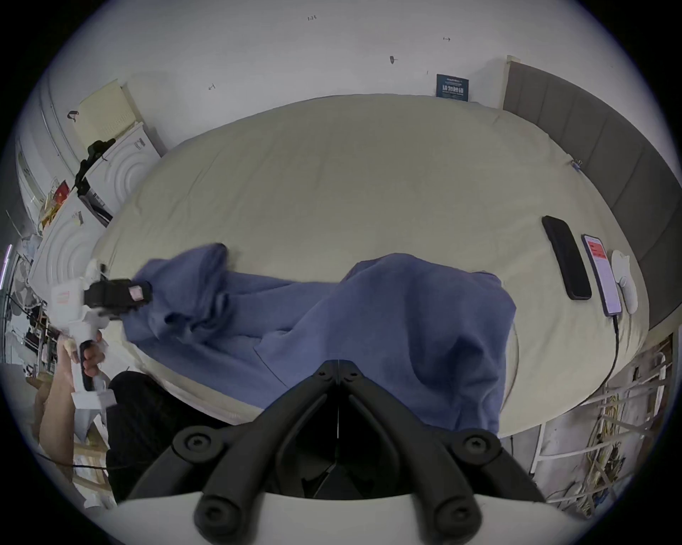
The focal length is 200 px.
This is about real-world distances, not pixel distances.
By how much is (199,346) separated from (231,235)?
0.170 m

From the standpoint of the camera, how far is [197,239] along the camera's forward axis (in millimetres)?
292

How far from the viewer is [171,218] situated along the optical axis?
35.0 centimetres

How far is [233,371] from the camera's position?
176 millimetres

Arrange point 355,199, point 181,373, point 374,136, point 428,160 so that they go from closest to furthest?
point 181,373 < point 355,199 < point 428,160 < point 374,136

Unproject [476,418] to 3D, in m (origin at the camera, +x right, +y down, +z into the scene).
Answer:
(0.123, 0.133, 0.124)

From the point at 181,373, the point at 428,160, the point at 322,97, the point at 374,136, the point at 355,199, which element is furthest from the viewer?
the point at 322,97

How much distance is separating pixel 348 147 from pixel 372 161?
0.081 m

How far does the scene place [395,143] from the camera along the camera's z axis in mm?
352

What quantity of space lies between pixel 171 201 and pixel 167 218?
86mm

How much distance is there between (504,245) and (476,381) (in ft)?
0.582

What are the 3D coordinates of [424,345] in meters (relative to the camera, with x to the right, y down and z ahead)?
(0.078, 0.068, 0.171)

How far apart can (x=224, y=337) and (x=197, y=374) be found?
61mm

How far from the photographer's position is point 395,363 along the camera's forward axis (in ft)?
0.552

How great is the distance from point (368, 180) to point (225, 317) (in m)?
0.280

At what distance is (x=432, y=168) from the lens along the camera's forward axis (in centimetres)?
29.6

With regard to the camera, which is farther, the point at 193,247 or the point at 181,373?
the point at 193,247

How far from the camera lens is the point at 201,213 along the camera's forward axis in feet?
1.070

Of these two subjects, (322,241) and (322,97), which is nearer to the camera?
(322,241)

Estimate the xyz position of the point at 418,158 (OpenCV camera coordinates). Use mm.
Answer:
(142, -212, 315)

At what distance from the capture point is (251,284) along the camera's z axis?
8.86 inches

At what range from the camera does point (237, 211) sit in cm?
30.6

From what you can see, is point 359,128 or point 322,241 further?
point 359,128
